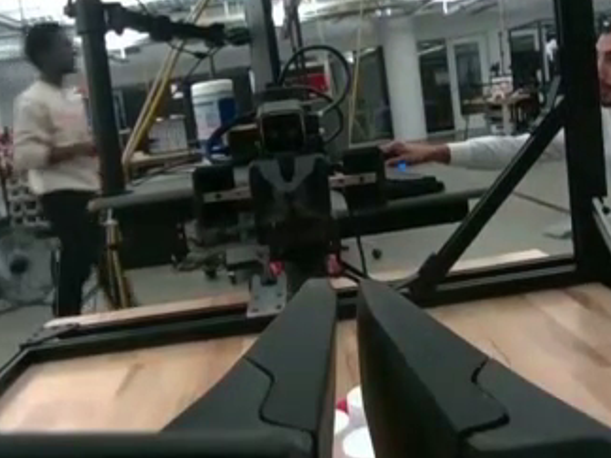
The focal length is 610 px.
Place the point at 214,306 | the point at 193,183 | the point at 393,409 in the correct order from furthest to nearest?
the point at 214,306 > the point at 193,183 > the point at 393,409

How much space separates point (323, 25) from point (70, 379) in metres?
4.469

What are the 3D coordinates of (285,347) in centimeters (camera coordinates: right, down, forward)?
(-0.3, 1.5, 7.8)

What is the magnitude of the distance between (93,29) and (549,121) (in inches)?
34.94

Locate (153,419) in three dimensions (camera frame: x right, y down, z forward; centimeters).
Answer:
(-14.8, 18.4, 59.8)

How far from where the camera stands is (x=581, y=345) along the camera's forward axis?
25.05 inches

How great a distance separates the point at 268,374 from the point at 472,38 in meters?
5.173

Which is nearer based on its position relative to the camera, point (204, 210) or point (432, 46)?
point (204, 210)

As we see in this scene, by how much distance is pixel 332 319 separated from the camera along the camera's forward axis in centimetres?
9.1

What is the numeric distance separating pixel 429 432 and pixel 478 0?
523.4cm

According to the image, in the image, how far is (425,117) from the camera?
16.077 feet

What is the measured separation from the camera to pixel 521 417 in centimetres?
6.2

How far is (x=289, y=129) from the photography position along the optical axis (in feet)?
2.028

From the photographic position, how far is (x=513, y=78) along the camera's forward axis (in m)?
4.880

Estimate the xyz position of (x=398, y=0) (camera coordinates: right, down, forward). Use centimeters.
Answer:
(73.6, -181.0, 477.2)

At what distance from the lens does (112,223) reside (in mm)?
1295

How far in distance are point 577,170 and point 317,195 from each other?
37.4 cm

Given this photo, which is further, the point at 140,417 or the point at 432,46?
the point at 432,46

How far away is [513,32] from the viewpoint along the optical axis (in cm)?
483.6

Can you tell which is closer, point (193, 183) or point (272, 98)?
point (193, 183)

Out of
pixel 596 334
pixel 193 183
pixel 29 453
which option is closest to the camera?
pixel 29 453

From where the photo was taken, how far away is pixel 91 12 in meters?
1.180

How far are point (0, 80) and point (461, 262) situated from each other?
509.5 cm
